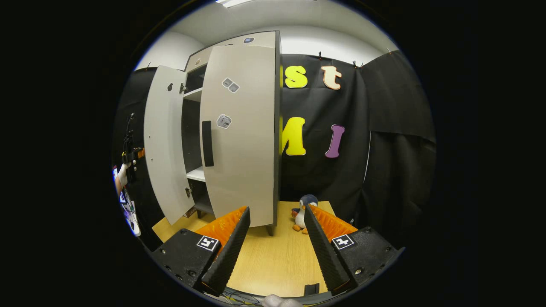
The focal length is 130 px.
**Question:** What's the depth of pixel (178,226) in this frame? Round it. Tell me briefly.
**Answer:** 50 centimetres.

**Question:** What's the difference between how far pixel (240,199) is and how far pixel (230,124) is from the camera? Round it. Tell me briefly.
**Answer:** Just about 8 centimetres.

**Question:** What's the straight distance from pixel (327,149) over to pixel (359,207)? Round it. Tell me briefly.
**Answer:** Roughly 68 centimetres in a straight line.

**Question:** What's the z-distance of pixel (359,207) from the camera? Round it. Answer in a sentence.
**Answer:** The depth is 88 centimetres.

